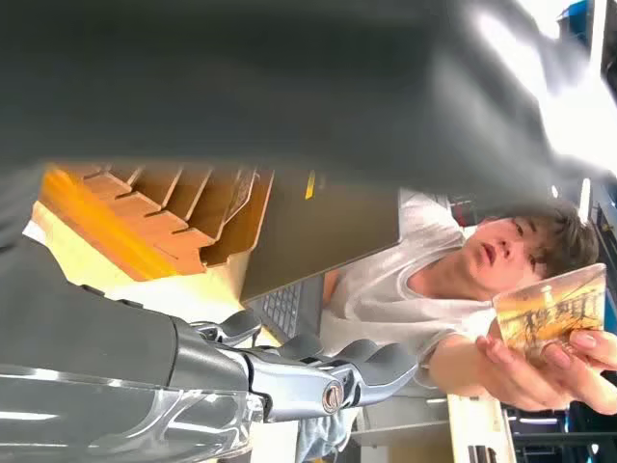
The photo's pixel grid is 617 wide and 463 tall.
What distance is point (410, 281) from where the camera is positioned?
0.80 metres

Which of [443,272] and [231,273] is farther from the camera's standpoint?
[443,272]

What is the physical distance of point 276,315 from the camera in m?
0.65

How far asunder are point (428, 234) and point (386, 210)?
0.34 meters

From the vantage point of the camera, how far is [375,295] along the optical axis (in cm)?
80.1

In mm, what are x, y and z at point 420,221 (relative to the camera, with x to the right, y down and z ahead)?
(216, -19, 800)

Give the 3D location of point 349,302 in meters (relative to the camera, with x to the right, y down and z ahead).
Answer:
(0.080, 0.139, 0.812)

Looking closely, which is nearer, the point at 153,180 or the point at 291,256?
the point at 153,180

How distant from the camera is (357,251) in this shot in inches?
18.67

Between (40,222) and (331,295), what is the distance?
1.929ft

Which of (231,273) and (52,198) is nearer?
(52,198)

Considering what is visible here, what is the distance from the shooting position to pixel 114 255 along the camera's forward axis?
0.40 m

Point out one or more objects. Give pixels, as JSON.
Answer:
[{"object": "card", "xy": [550, 309]}]

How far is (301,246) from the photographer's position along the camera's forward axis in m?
0.55

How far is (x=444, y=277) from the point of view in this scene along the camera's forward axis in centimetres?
75.5

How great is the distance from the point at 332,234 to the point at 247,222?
0.16 metres

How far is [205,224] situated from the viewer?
1.233ft

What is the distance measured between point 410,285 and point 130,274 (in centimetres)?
53.5
